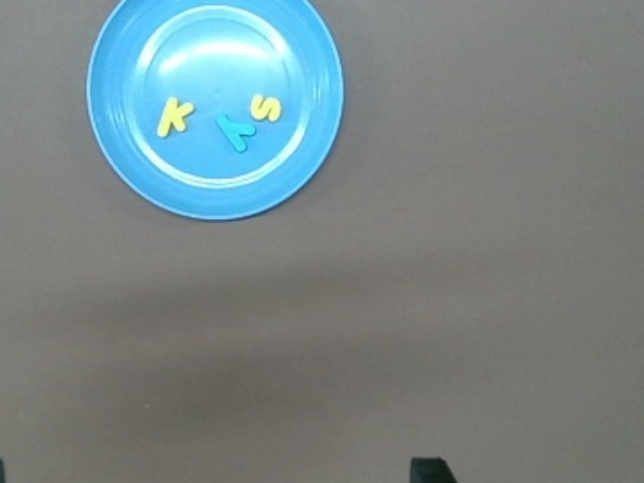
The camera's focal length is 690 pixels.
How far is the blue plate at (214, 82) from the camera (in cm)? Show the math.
Physical span ≈ 19.8 cm
Edge pixels: (87, 90), (342, 90)
Span in pixels = 342 - 87 = 255 px
Distance = focal length · physical span / span in pixels = 690 · 19.8 / 255 = 53.6 cm
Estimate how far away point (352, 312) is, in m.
0.577
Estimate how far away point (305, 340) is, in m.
0.579
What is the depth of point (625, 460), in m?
0.596
